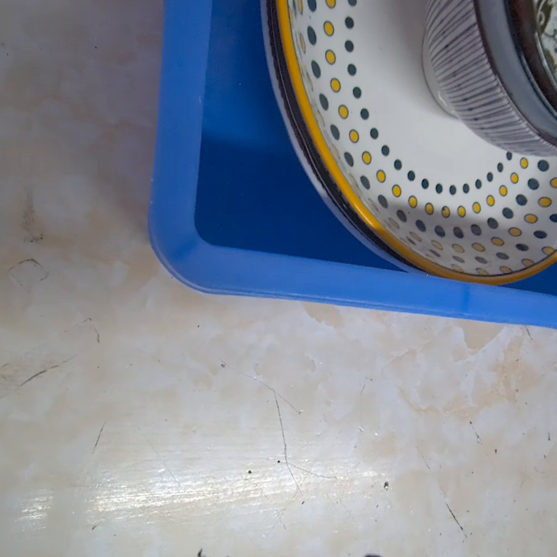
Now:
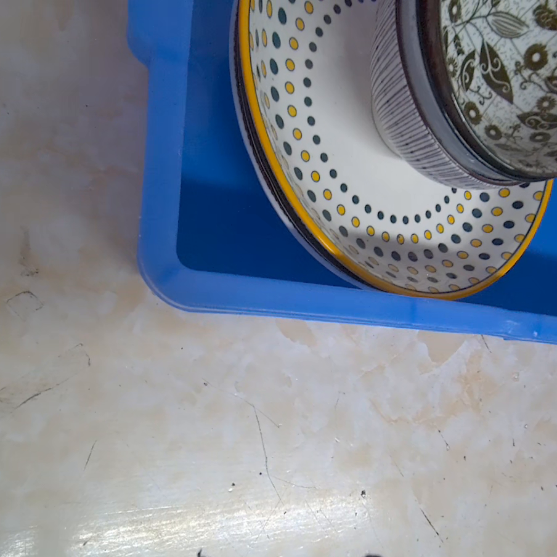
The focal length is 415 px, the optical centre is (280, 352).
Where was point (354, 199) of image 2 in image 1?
[396, 165]
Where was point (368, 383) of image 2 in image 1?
[397, 369]
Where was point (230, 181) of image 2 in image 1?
[256, 140]
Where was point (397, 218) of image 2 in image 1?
[443, 187]
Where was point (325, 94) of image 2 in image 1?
[369, 37]
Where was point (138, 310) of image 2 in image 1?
[152, 284]
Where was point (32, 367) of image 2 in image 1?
[38, 342]
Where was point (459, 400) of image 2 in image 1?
[494, 390]
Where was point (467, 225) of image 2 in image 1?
[521, 198]
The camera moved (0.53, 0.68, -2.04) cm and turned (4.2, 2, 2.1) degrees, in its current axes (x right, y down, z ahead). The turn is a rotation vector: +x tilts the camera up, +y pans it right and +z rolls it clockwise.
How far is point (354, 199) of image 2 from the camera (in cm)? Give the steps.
Same point in image 1: (396, 165)
Lens distortion: small, but non-square pixels can throw off triangulation
Depth by eye ≈ 22.5 cm
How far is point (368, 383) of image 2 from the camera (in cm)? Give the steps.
Same point in image 1: (397, 369)
Lens distortion: small
Corrected for the turn = (397, 369) rotated by (-4.2, -2, -2.1) degrees = (383, 395)
Disparity in x = 383 - 368 = 15 px
Pixels from centre = 383 - 280 = 103 px
Depth = (focal length · move right - pixels from centre · move ahead) / disparity = (415 · 0.53 - 103 · (-2.04)) / 15 = (219.95 - (-210.12)) / 15 = 430.07 / 15 = 28.7 cm
